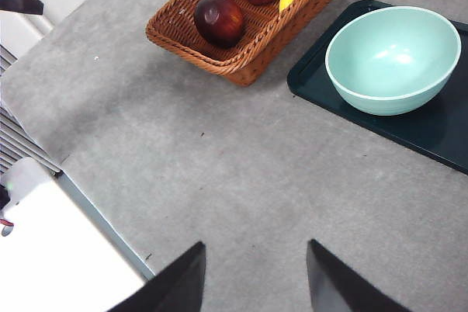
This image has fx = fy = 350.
The range from the camera to the plum is 18 inches.
To center the plum on the tool axis, the gripper moves 2 inches to the left and 3 inches up.
